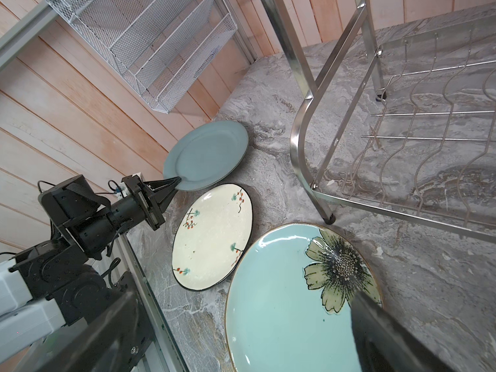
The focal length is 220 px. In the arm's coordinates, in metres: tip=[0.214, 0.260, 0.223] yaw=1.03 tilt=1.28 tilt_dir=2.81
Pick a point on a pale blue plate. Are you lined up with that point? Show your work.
Pale blue plate: pixel (287, 339)
Where the gripper would land, going straight down: (361, 361)
Gap right in the picture ≈ -0.078 m
Gap up in the picture ≈ 0.022 m
Picture right, in the arm's axes = (cos(yaw), sin(yaw)) = (cos(1.03), sin(1.03)) = (0.515, 0.857)
Picture up, in the arm's axes = (-sin(yaw), cos(yaw)) = (-0.857, 0.515)
Move = gap right × picture right + gap up × picture up = -0.078 × (0.515, 0.857) + 0.022 × (-0.857, 0.515) = (-0.059, -0.056) m
Target = tip + move = (0.214, 0.260) + (-0.059, -0.056) = (0.155, 0.204) m
Length of the move = √((-0.059)² + (-0.056)²) = 0.081 m
Lined up (within 0.02 m)? 0.081 ≥ 0.02, so no
